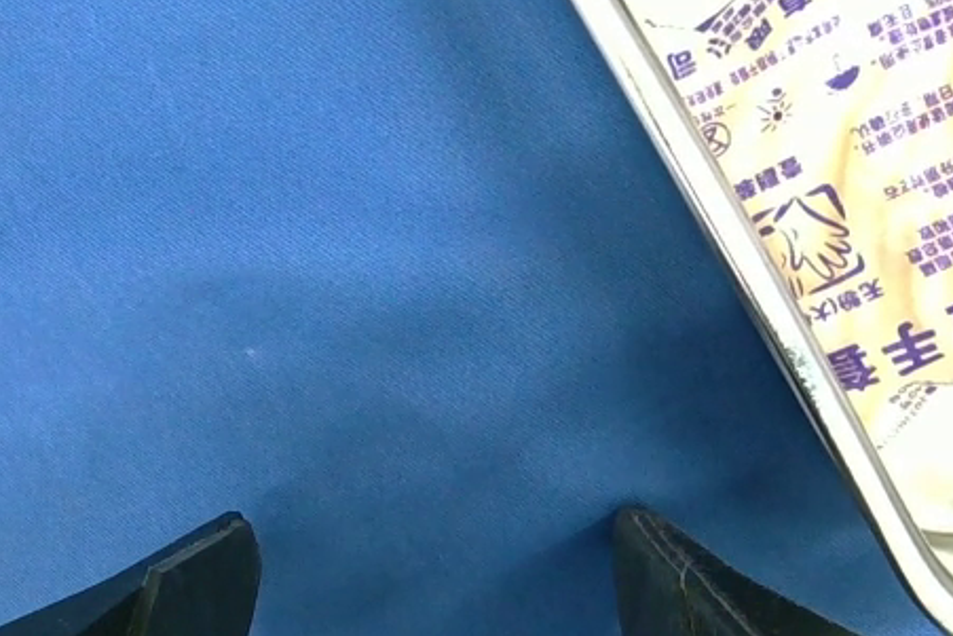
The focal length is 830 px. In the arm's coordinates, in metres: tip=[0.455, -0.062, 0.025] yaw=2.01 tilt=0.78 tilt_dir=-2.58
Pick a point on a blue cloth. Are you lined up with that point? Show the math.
Blue cloth: at (279, 216)
Spot straight below the gripper: (436, 524)
Gap right in the image ≈ -0.028 m
Gap up in the image ≈ 0.056 m
Image right, in the arm's axes = (cos(yaw), sin(yaw)) = (cos(2.01), sin(2.01)) = (-0.425, 0.905)
Image up, in the arm's axes = (-sin(yaw), cos(yaw)) = (-0.905, -0.425)
Move = gap right × image right + gap up × image up = -0.028 × (-0.425, 0.905) + 0.056 × (-0.905, -0.425) = (-0.039, -0.049) m
New position = tip + move = (0.455, -0.062) + (-0.039, -0.049) = (0.416, -0.111) m
Length of the move = √((-0.039)² + (-0.049)²) = 0.063 m
Lined up (within 0.02 m)? 0.063 ≥ 0.02, so no
